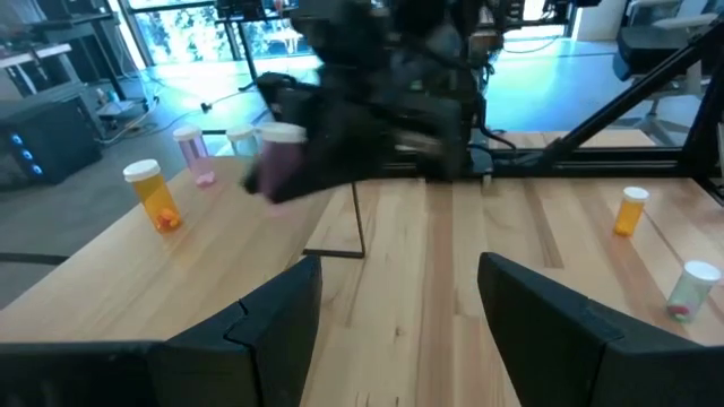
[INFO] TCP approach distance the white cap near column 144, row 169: 8.4 inches
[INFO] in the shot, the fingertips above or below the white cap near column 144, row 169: below
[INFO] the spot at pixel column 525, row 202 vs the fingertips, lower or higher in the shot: higher
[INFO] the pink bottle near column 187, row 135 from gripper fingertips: 14.0 inches
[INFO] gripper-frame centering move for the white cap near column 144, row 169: 8.1 inches left and 0.9 inches down
